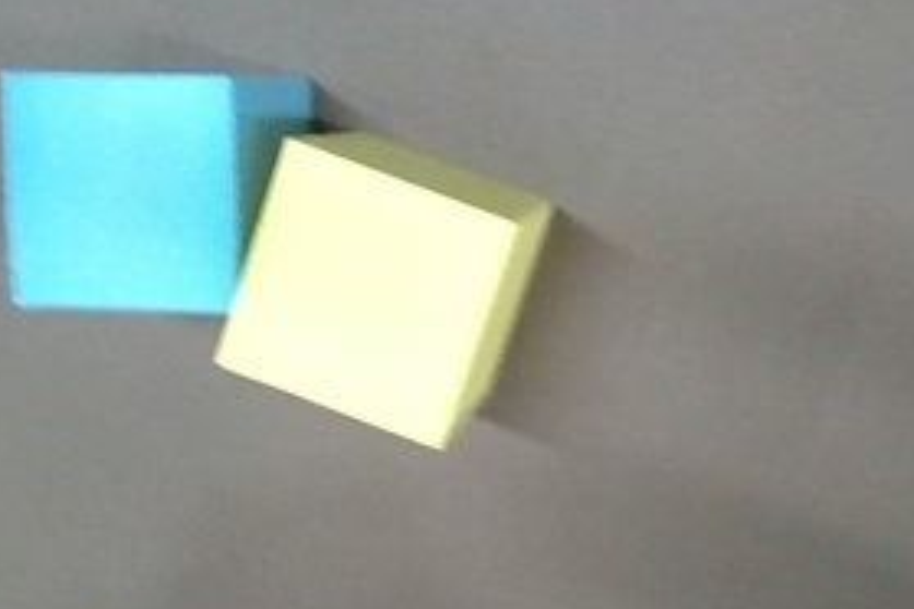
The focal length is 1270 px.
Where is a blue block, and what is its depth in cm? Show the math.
Position in the image: (132, 171)
Endpoints: (4, 193), (263, 193)
Span in the image = 263 − 4 = 259 px
True span ≈ 6.4 cm
Distance from the camera = focal length × true span / span in the image = 1270 × 6.4 / 259 = 31.4 cm
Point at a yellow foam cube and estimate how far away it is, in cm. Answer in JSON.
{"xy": [394, 257], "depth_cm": 31.1}
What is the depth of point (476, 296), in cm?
31.0
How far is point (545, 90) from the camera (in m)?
0.36
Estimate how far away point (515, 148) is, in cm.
36.9
